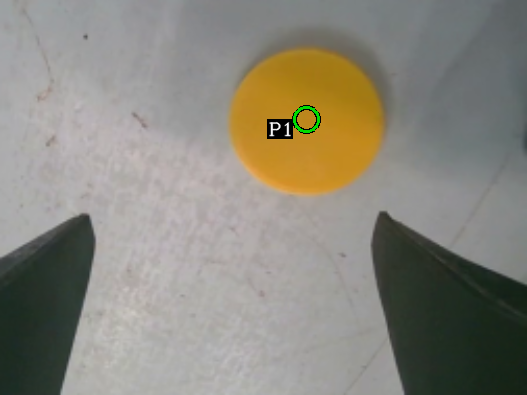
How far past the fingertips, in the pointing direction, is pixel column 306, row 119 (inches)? 1.3 inches
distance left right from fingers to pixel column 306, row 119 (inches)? right: 1.0 inches
